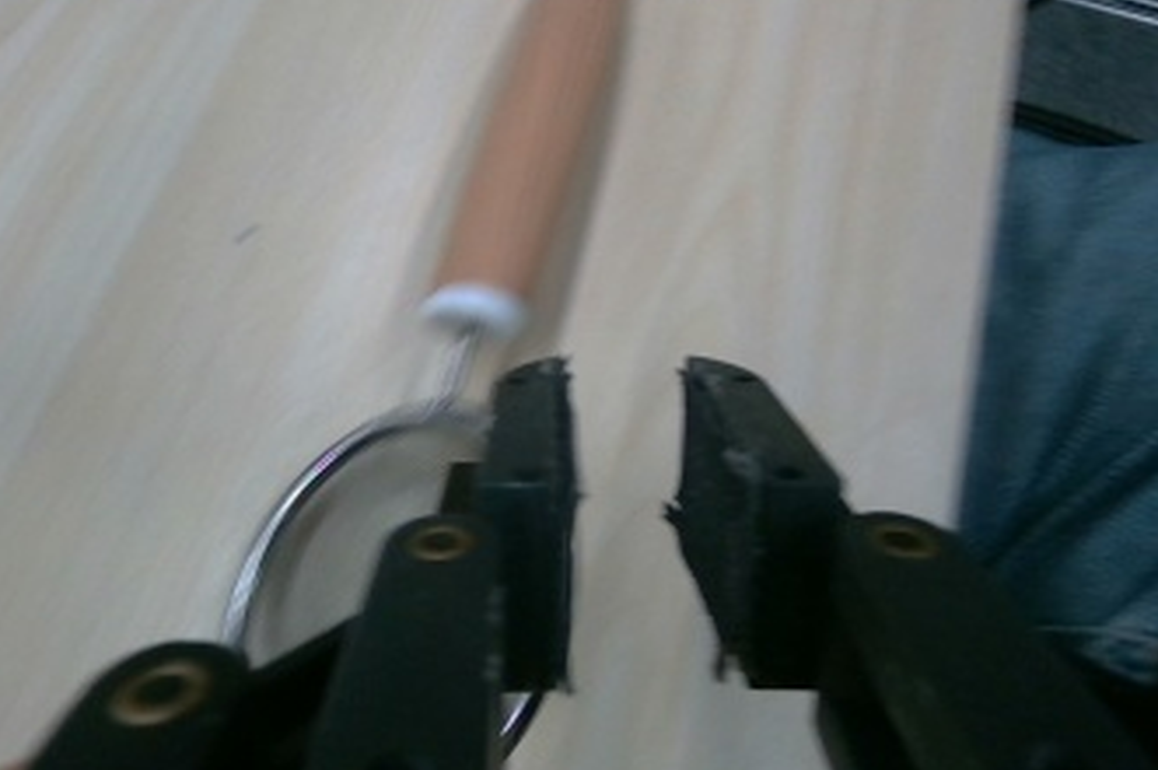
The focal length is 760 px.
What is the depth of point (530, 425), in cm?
9.0
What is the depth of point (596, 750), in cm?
19.3
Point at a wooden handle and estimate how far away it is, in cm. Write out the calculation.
Location: (565, 43)
Edges: (497, 105), (583, 134)
Apparent size = √((583 − 497)² + (134 − 105)²) = 91 px
True size ≈ 2.7 cm
Depth = focal length × true size ÷ apparent size = 760 × 2.7 ÷ 91 = 22.5 cm
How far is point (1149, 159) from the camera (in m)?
0.373
